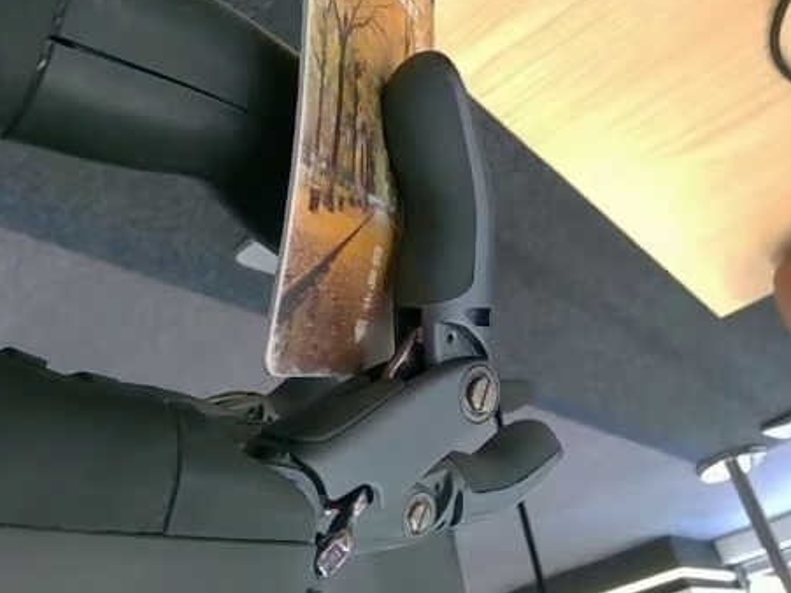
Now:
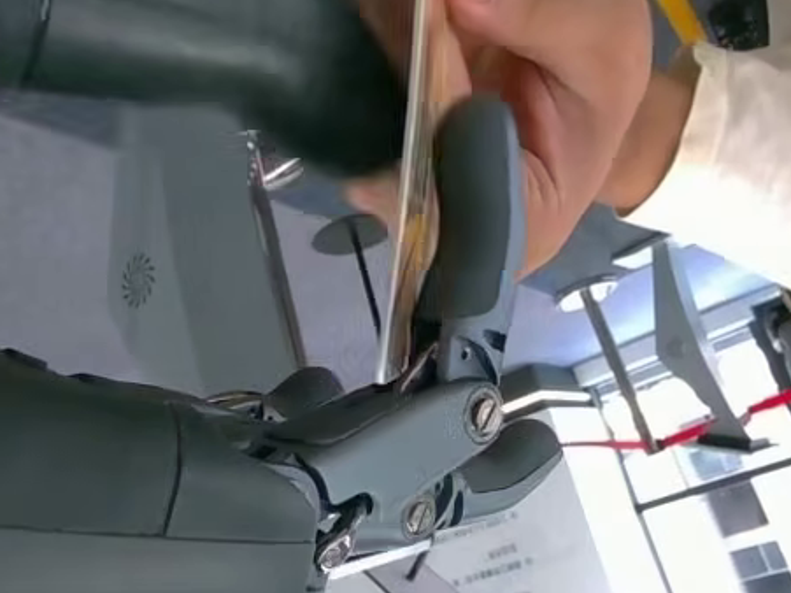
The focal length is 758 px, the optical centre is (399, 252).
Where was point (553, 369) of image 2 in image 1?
[692, 542]
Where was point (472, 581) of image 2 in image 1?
out of view
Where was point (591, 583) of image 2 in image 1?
out of view
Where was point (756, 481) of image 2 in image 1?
out of view
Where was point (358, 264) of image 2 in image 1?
hidden
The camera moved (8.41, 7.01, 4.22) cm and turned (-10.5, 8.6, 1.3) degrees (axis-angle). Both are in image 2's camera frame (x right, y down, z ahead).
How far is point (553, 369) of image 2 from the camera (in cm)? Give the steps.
Same point in image 1: (692, 542)
Lens distortion: small
Without the rotation = (692, 542) rotated by (10.5, -8.6, -1.3) degrees = (561, 378)
Disparity in y = 378 - 369 = 9 px, too small to triangulate
Depth by eye: about 487.5 cm
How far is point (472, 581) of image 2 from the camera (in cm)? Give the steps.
Same point in image 1: out of view, so can't triangulate
Depth by eye: about 414.8 cm
